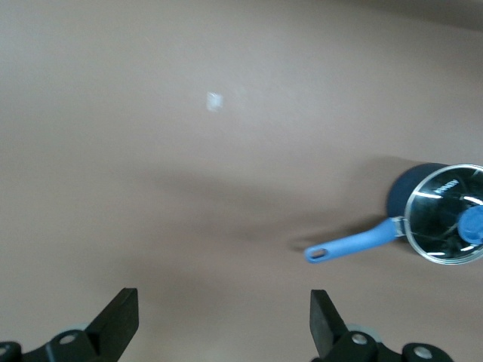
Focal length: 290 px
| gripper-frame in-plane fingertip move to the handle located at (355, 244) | 19 cm to the right / 6 cm down |
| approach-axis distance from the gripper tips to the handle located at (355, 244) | 30 cm |
